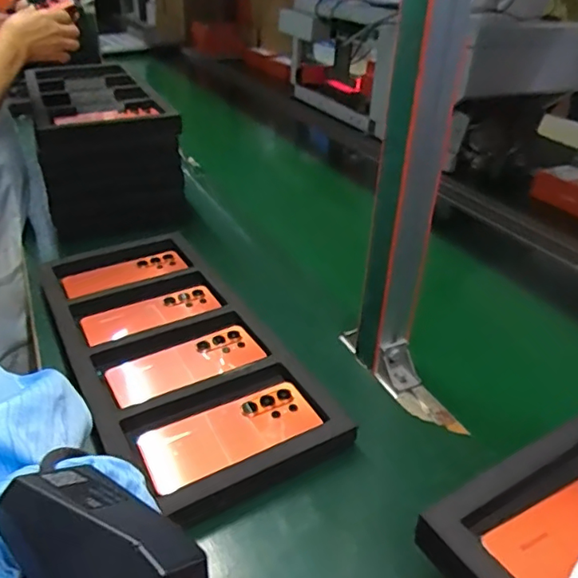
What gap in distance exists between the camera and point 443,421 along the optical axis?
22.47 inches

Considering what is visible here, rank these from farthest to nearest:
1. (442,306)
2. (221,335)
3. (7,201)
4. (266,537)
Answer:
(442,306), (7,201), (221,335), (266,537)

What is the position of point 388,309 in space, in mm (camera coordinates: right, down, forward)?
(110, 22, 588)

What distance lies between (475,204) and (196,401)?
28.94 inches

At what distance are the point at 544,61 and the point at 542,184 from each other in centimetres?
29.4

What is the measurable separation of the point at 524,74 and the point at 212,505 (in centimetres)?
114.0

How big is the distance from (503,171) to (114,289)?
38.99 inches

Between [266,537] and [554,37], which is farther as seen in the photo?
[554,37]

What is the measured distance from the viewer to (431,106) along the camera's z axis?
47.9 cm

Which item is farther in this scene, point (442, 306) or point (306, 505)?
point (442, 306)

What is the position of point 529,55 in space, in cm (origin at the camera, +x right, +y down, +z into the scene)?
(52.3, -50.8, 115.7)

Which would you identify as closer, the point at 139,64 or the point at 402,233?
the point at 402,233

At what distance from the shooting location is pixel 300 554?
43.6 centimetres

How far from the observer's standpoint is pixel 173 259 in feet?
2.617

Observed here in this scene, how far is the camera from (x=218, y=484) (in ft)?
1.523

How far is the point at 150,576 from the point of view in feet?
0.430

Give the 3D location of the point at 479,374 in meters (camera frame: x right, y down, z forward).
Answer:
(0.530, 0.239, 1.480)

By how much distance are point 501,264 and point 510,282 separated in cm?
5.4

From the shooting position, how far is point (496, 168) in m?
1.284

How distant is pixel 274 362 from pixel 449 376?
104.5 cm

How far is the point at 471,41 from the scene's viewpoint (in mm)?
1087

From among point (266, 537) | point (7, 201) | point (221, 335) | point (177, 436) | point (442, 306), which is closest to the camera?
point (266, 537)

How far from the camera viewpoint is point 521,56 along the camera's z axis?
115.3 centimetres
